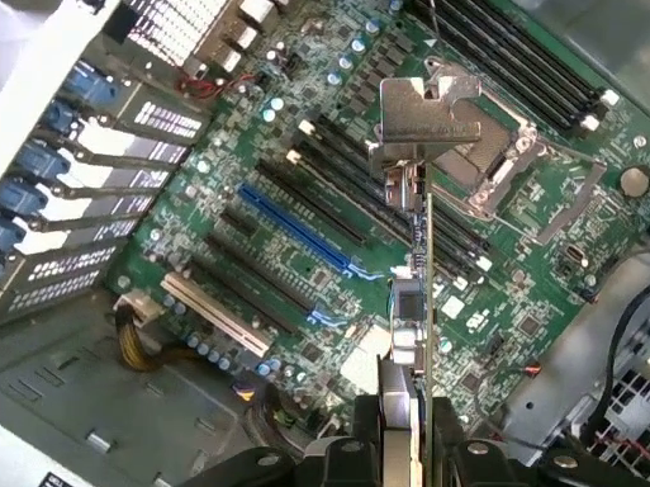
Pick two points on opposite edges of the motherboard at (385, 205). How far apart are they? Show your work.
Actual size: about 28.5 cm
Endpoints: (233, 80), (551, 342)
Apparent size = sqrt((551 - 233)^2 + (342 - 80)^2) = 412 px
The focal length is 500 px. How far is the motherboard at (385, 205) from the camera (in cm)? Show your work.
Distance = focal length * actual size / apparent size = 500 * 28.5 / 412 = 34.6 cm
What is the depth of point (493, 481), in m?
0.091
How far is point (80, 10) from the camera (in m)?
0.185
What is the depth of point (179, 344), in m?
0.354
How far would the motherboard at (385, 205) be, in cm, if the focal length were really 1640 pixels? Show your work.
Distance = focal length * actual size / apparent size = 1640 * 28.5 / 412 = 113.4 cm
